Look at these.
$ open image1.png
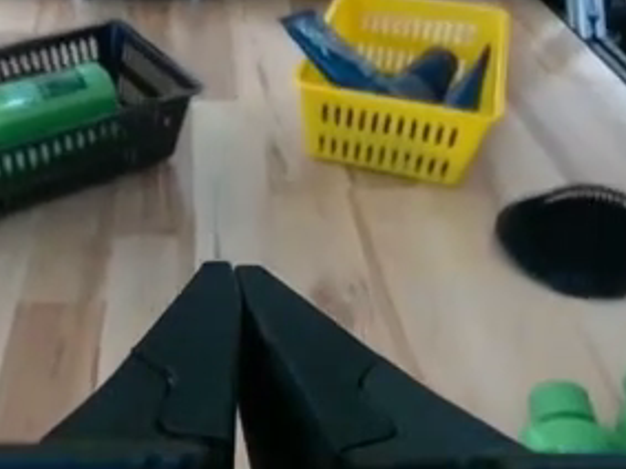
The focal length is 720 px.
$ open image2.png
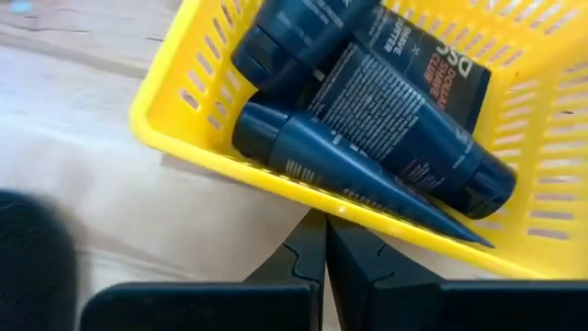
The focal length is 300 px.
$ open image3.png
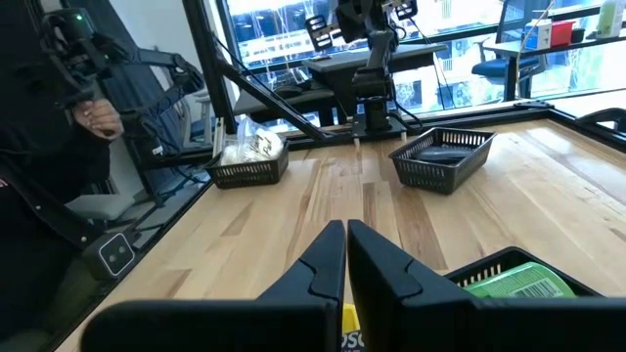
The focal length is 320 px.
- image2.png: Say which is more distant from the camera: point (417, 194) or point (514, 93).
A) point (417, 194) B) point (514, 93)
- B) point (514, 93)
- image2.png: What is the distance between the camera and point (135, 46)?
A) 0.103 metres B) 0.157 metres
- B) 0.157 metres
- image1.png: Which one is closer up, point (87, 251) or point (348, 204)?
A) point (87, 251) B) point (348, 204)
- A) point (87, 251)
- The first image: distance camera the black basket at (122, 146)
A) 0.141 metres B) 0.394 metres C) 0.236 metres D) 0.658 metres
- B) 0.394 metres
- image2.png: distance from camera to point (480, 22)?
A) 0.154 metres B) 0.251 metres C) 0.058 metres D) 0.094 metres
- A) 0.154 metres
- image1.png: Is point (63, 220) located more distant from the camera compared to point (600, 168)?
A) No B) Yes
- A) No
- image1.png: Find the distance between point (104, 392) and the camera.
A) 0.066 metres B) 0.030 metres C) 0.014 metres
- A) 0.066 metres
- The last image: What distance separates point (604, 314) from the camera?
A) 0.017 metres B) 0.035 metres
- B) 0.035 metres
